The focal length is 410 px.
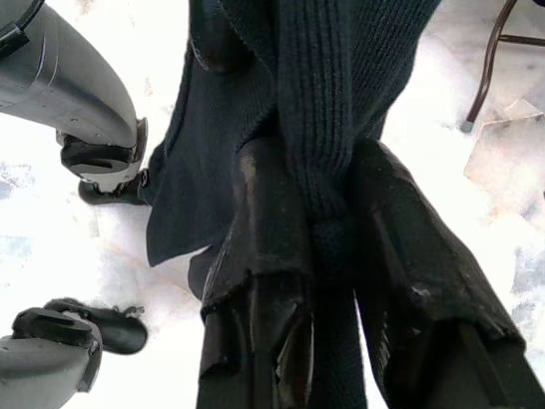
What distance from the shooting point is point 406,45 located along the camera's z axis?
0.245ft

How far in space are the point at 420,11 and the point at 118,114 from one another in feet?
1.216

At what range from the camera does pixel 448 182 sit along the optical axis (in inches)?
37.64

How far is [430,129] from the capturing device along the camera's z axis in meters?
0.975

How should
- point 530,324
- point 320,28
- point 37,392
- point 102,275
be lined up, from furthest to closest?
point 530,324
point 102,275
point 37,392
point 320,28

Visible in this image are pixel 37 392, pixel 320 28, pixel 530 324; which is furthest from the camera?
pixel 530 324

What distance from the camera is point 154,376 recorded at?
0.756 metres

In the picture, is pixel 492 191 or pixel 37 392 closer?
pixel 37 392

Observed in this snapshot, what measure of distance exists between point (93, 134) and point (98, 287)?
46.3cm

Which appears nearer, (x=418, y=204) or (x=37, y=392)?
(x=418, y=204)

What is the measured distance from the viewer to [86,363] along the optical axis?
44.4cm

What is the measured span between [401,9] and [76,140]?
1.388ft

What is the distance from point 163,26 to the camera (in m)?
0.899

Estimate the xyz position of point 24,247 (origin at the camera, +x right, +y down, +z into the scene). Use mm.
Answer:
(-467, 82, 765)

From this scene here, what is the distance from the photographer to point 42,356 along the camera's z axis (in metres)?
0.370

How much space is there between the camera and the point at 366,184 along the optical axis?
71 mm

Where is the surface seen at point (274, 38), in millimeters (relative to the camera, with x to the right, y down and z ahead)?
(0, -29, 70)

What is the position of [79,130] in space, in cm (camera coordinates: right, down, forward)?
(-18.3, -7.1, 38.2)

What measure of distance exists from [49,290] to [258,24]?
82.3 centimetres

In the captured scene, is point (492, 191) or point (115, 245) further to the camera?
point (492, 191)

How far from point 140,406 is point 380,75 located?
2.686 feet

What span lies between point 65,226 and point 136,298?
19.6 cm

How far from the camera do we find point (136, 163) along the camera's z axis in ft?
1.640
